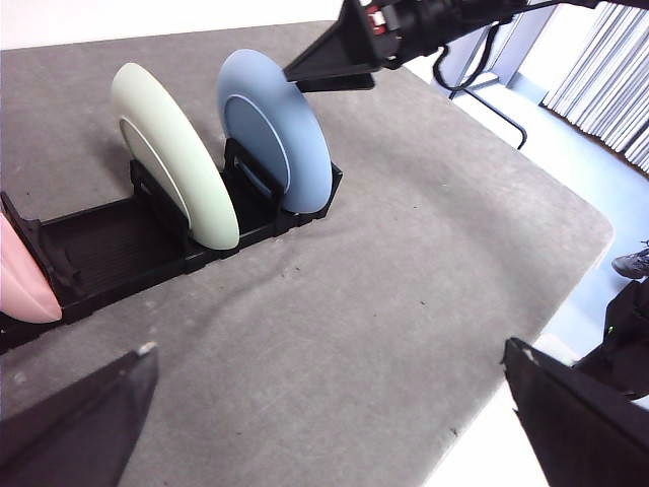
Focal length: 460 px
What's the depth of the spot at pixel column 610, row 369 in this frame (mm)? 509 millimetres
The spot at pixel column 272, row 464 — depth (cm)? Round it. 40 centimetres
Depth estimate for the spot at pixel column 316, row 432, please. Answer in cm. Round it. 43 centimetres
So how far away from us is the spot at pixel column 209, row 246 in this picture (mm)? 468 millimetres
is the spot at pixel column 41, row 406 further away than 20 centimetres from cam nope
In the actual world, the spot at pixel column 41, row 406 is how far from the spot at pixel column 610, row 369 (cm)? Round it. 56 centimetres
